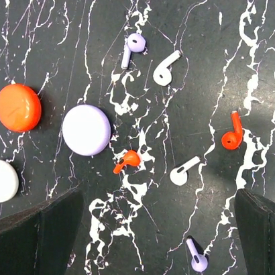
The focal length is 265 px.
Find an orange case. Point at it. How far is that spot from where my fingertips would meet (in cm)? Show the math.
Where the fingertips would meet: pixel (158, 193), depth ≈ 14.9 cm
Orange case: pixel (18, 107), depth ≈ 26.4 cm
Forward = object depth - fingertip depth = 26.4 - 14.9 = 11.5 cm
Right of the fingertips ≈ -14.8 cm
Down from the fingertips ≈ -7.3 cm
Distance = √(forward² + right² + down²) = √(11.5² + (-14.8)² + (-7.3)²) = 20.1 cm
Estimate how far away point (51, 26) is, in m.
0.26
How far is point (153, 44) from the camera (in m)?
0.24
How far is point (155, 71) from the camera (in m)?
0.24
